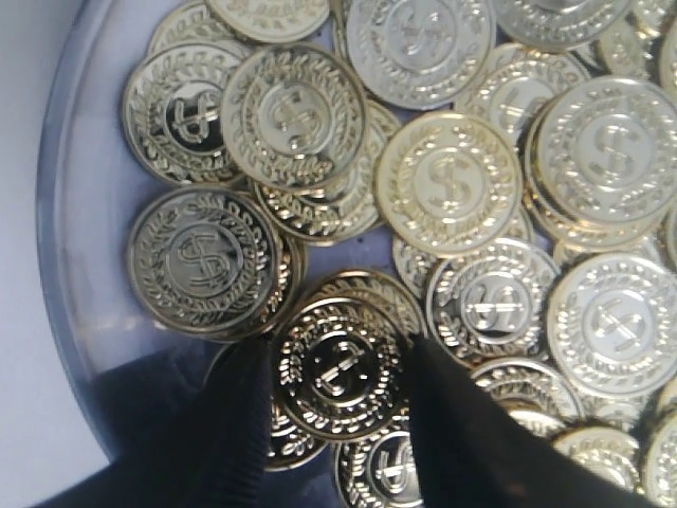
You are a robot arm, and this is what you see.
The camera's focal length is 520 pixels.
Is it more than 7 centimeters from the camera to the surface at x=655, y=289? Return JSON.
=> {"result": true}
Please tell me the depth of the surface at x=379, y=203 as seen from the camera. (in cm) Return JSON.
=> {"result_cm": 12.1}
what is distance of the surface at x=364, y=123 to the camera
(in cm) Return JSON.
=> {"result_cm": 11.9}
Looking at this photo, what's the depth of the surface at x=154, y=268 in cm? Return JSON.
=> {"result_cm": 11.8}
Tell me the distance from the viewpoint to the surface at x=427, y=155. (in cm) Return JSON.
=> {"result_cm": 12.1}
How far apart are the surface at x=379, y=203 and the surface at x=661, y=327 in real space, point to point in cm? Return JSON.
=> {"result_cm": 7.3}
